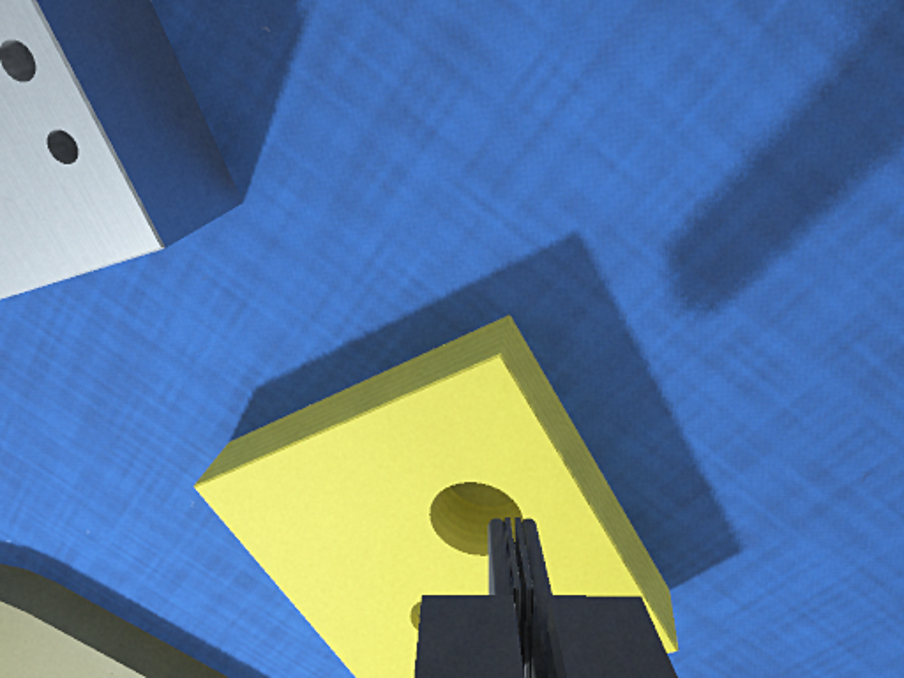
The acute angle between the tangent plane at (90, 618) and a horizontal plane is 90°.
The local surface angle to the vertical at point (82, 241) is 90°.
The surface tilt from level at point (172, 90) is 90°.
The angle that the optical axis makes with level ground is 61°.
